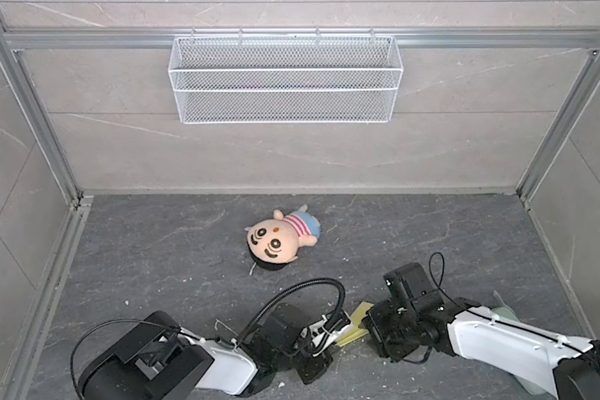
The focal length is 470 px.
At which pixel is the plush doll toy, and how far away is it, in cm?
(275, 242), 102.4 cm
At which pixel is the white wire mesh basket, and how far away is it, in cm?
(206, 88), 95.8 cm
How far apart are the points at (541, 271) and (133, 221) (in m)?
0.970
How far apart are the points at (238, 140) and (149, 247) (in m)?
0.334
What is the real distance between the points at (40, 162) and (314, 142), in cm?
66.0
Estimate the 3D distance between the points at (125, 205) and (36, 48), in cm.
40.4
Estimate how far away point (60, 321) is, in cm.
100.3
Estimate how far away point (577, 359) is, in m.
0.485
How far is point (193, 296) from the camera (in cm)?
103.1
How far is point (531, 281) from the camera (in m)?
1.067
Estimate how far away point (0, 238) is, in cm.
96.1
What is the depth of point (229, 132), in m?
1.134
